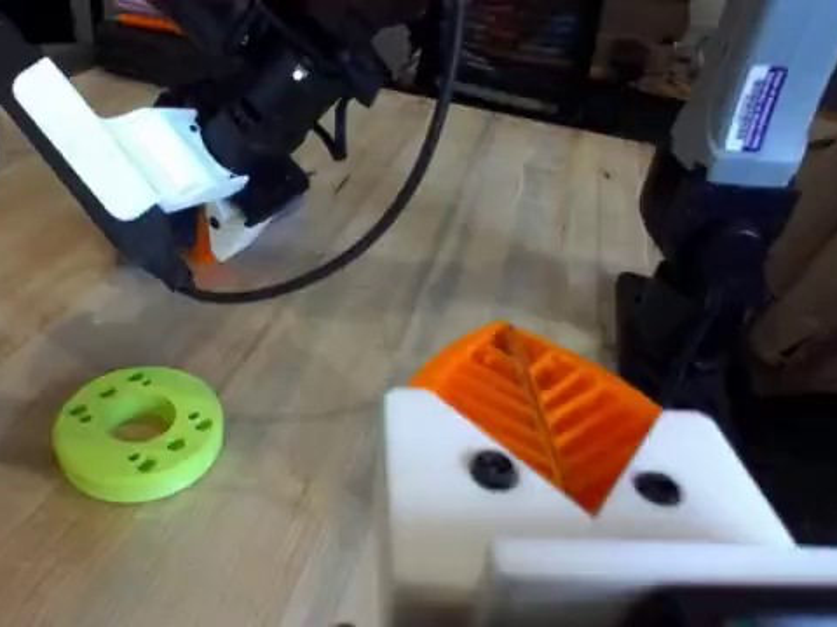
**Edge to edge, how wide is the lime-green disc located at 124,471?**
8.7cm

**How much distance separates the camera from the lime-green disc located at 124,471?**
31.9cm

